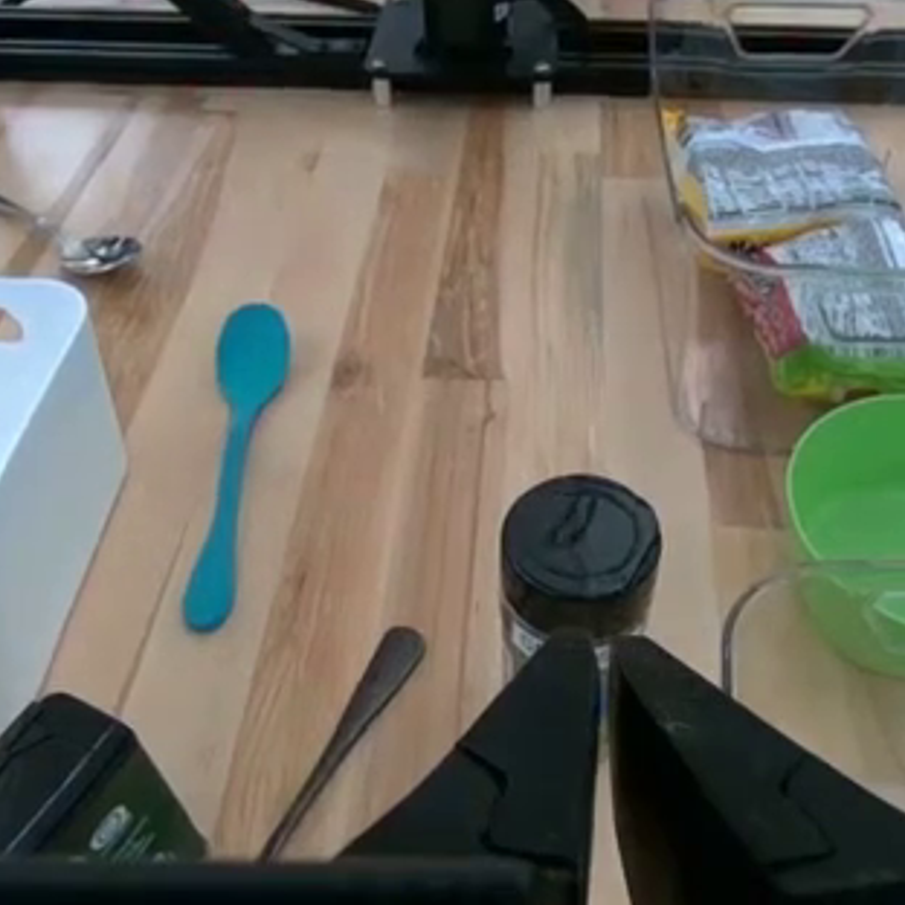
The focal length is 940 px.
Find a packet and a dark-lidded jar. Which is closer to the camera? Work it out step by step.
Packet: pixel (778, 169), depth ≈ 50.7 cm
Dark-lidded jar: pixel (584, 546), depth ≈ 25.4 cm
Depths: 25.4 < 50.7
Answer: dark-lidded jar
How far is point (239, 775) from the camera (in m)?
0.32
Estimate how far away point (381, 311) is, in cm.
48.9
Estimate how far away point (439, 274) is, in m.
0.51
